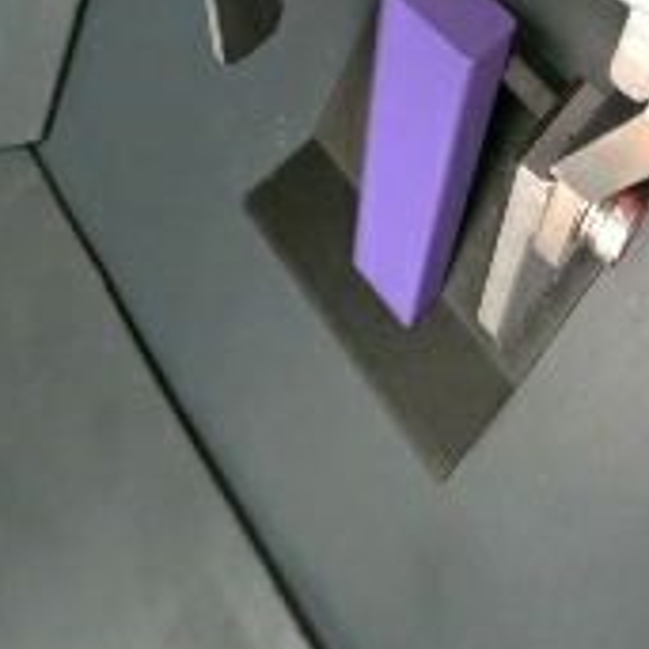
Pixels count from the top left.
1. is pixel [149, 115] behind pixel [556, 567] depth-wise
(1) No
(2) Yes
2
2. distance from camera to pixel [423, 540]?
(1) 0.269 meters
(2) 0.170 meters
1
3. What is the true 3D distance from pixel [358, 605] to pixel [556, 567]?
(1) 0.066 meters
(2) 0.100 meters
2
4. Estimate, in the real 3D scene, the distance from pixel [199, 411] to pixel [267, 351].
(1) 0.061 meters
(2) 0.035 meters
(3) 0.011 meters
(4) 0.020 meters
1
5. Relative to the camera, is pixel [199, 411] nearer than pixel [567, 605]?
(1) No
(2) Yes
1
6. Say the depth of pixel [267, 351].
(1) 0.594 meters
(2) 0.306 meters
2
